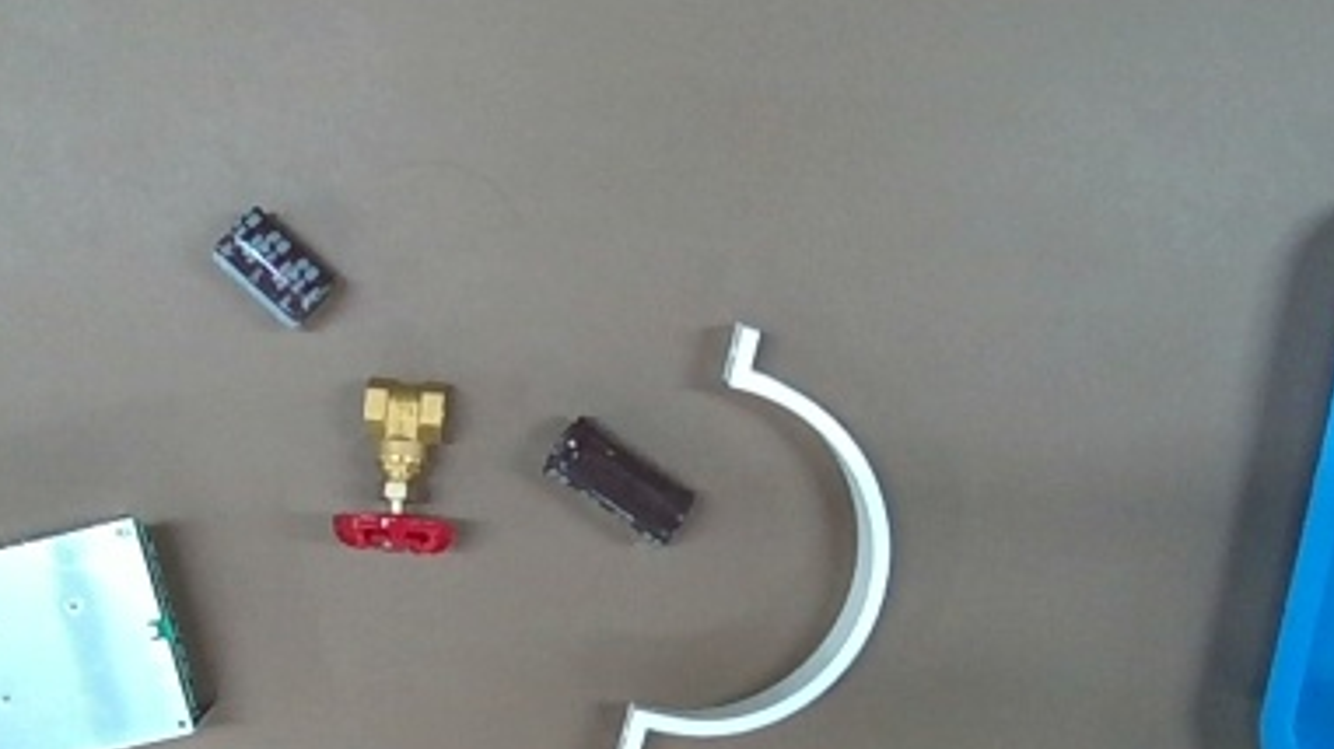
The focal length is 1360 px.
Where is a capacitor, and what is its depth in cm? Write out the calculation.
Location: (617, 481)
Edge pixels: (556, 436), (684, 529)
Size in pixels = √((684 − 556)² + (529 − 436)²) = 158 px
Physical size ≈ 6.7 cm
Distance = focal length × physical size ÷ size in pixels = 1360 × 6.7 ÷ 158 = 57.7 cm
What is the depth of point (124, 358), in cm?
60.3
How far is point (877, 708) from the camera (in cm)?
62.0
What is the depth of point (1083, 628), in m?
0.61
